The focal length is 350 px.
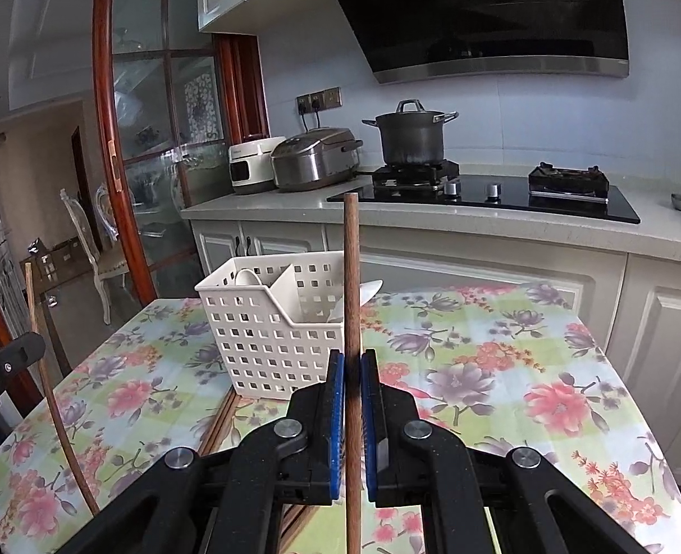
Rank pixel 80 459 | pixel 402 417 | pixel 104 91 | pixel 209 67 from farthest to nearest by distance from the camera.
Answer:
pixel 209 67 > pixel 104 91 > pixel 80 459 > pixel 402 417

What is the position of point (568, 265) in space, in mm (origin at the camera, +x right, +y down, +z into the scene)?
(446, -23, 575)

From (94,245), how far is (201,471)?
2957mm

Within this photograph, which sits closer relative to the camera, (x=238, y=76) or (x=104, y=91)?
(x=104, y=91)

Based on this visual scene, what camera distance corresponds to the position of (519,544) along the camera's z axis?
0.045 metres

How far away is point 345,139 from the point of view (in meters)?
1.235

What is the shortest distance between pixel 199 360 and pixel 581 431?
0.491 m

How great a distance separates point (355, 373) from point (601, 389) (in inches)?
13.64

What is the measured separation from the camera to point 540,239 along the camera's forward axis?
57.4 centimetres

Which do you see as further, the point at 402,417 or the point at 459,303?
the point at 459,303

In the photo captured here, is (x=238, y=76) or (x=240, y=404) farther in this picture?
(x=238, y=76)

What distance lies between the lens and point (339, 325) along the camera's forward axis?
1.005 feet

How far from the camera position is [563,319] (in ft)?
1.415

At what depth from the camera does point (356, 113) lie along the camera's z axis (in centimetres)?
135.7

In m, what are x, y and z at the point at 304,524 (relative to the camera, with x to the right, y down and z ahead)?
(-0.030, 0.198, 0.226)

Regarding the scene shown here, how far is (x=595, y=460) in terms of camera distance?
8.53 inches

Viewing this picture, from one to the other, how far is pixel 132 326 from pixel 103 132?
102.6 cm

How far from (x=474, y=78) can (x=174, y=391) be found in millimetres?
1251

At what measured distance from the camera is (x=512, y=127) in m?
1.010

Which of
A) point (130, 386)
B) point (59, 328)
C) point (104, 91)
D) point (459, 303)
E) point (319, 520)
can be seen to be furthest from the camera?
point (59, 328)

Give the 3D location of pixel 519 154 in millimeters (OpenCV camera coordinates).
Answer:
(617, -425, 1037)

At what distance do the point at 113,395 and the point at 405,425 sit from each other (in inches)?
19.20

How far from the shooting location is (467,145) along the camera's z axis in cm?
113.6
